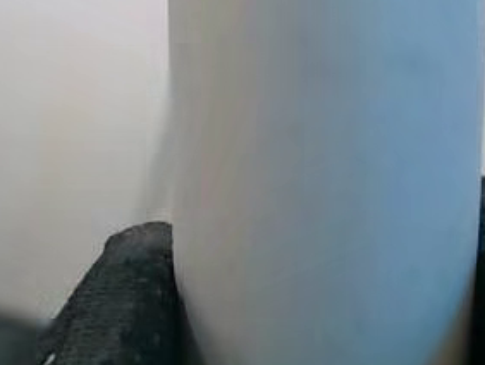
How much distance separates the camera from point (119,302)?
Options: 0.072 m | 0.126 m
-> 0.072 m
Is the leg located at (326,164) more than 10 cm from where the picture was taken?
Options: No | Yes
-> No
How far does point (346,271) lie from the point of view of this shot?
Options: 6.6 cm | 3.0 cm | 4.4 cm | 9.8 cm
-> 6.6 cm
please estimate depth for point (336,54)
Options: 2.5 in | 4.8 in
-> 2.5 in
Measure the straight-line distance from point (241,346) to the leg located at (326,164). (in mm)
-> 21 mm
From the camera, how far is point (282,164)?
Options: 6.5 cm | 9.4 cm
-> 6.5 cm
